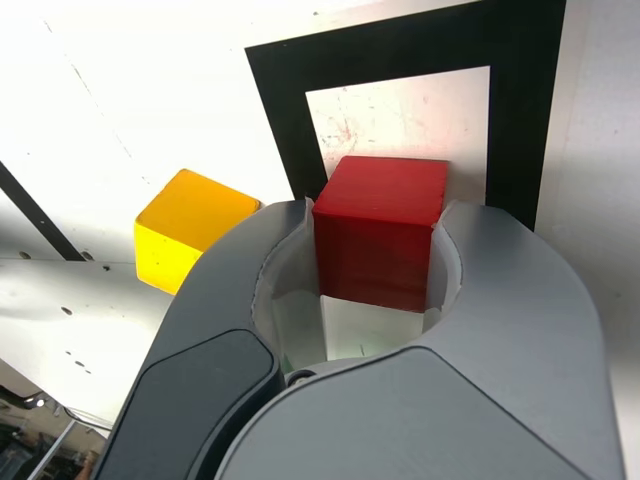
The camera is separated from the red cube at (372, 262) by 12.3 cm.
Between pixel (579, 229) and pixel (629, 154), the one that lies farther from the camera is pixel (579, 229).
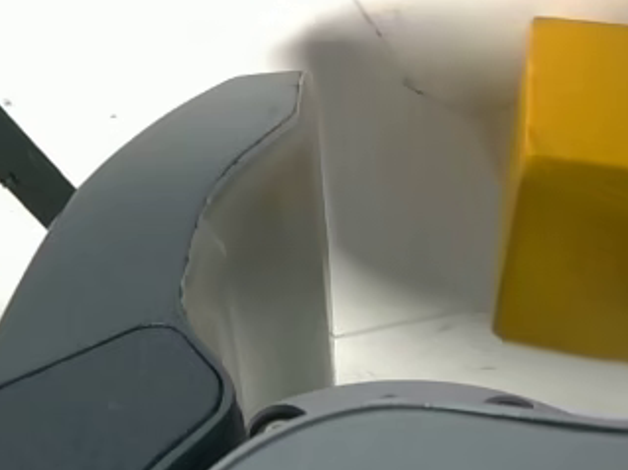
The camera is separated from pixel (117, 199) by 9.2 cm.
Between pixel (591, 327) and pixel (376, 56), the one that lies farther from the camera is pixel (376, 56).
